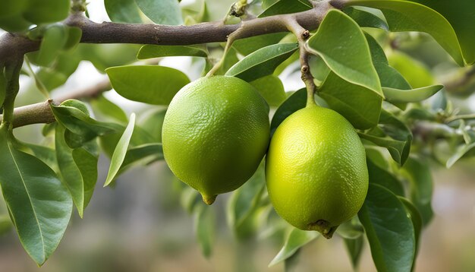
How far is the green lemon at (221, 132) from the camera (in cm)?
51.1
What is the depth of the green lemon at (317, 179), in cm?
50.5
